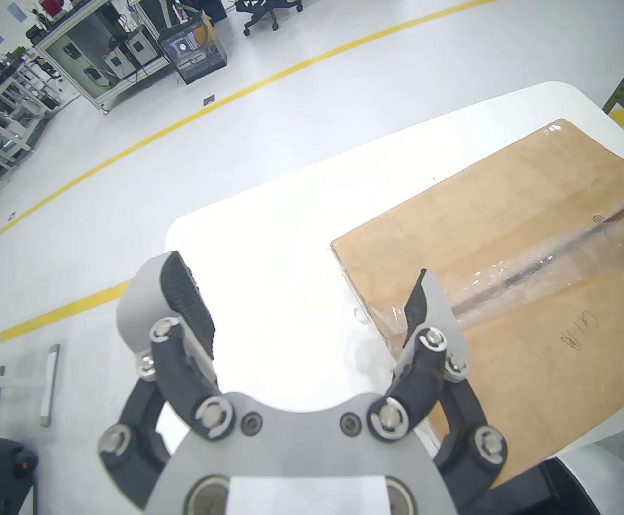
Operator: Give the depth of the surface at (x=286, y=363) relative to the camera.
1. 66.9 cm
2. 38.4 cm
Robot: 2.
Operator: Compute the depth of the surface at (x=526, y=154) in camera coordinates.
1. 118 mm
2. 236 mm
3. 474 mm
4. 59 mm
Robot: 2.
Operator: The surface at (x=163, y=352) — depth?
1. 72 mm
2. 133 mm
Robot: 1.
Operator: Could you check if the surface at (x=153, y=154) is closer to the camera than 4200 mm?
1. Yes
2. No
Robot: 1.
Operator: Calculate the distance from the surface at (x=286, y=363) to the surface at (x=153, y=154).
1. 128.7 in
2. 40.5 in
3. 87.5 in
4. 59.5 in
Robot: 3.
